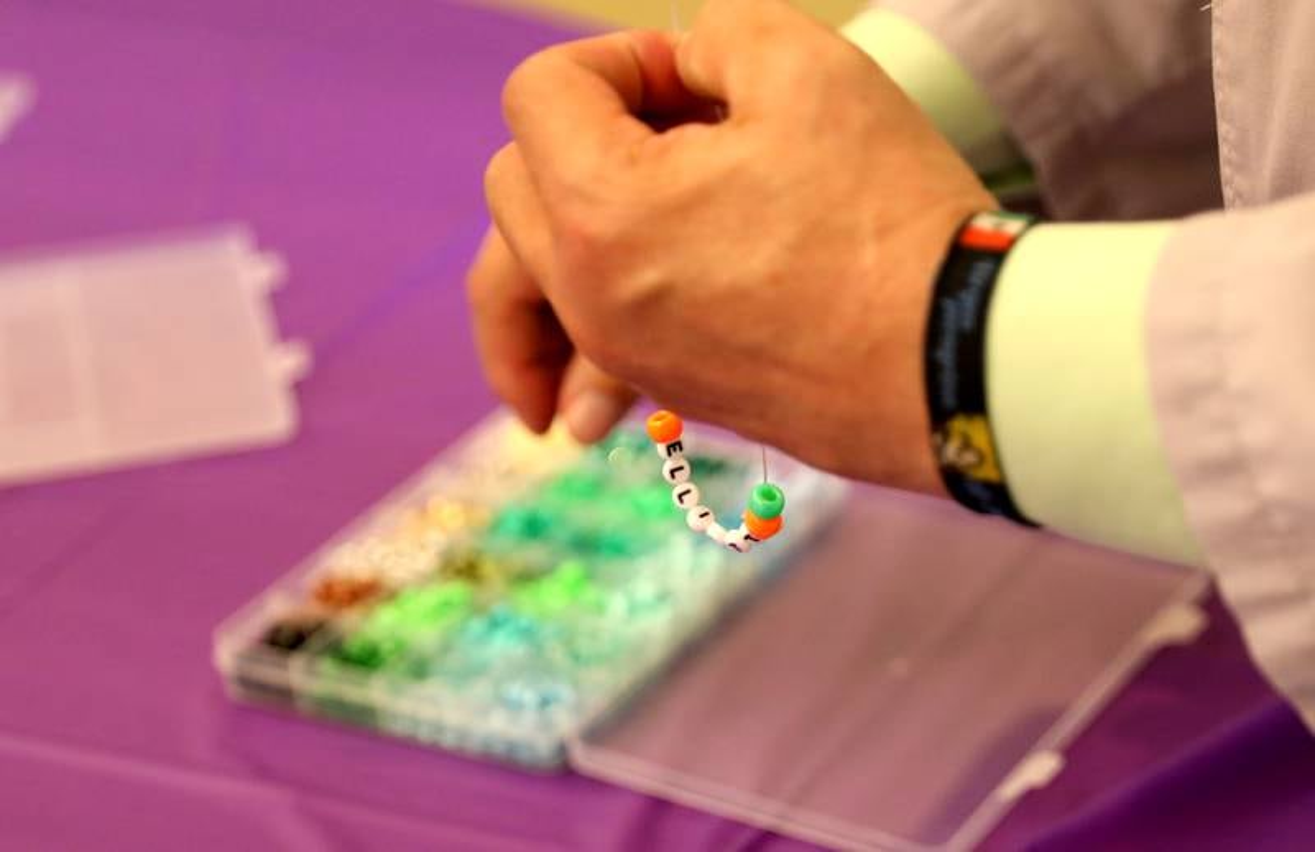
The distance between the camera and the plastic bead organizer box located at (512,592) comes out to 92.2 cm.
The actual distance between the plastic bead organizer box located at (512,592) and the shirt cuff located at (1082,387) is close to 29.8 cm.
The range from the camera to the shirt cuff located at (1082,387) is 66.7 cm.
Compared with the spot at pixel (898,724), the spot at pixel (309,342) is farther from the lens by 25.6 cm.
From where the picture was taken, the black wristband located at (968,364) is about 67.2 cm away.
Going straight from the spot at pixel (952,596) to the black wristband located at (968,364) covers 26.6 cm.
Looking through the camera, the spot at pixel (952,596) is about 92.9 cm away.
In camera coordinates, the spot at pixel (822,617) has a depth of 92.2 cm.
